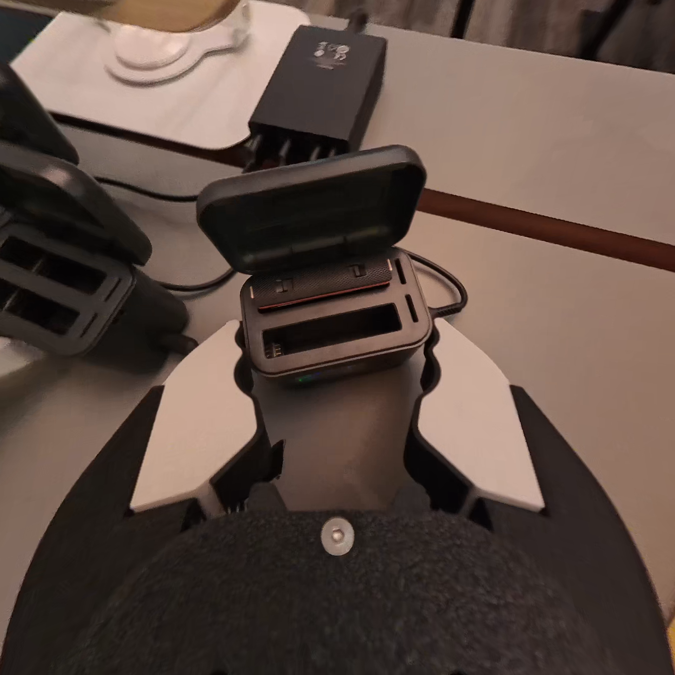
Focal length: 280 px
Q: Work out how far the spot at (265, 332) is from the camera's viewpoint.
1: 477 mm 2: 114 mm 3: 233 mm
A: 2
Q: Please verify whether the lens is less than 90 mm from the spot at (657, 177).
1: Yes 2: No
A: 2
Q: Pick the nearer of the spot at (254, 93) and the spot at (277, 90).
1: the spot at (254, 93) 2: the spot at (277, 90)
A: 2
Q: Estimate the distance between the camera and the spot at (122, 75).
1: 396 mm 2: 1241 mm 3: 701 mm 4: 223 mm
A: 4
Q: What's the distance to the spot at (538, 207) from the camera position?
1: 88 mm 2: 397 mm 3: 187 mm
A: 3
Q: please estimate depth for the spot at (143, 26)
1: 200 mm 2: 116 mm
A: 2
Q: How much is the distance from the spot at (265, 332) to the spot at (254, 93)?
1: 218 mm 2: 122 mm
A: 1
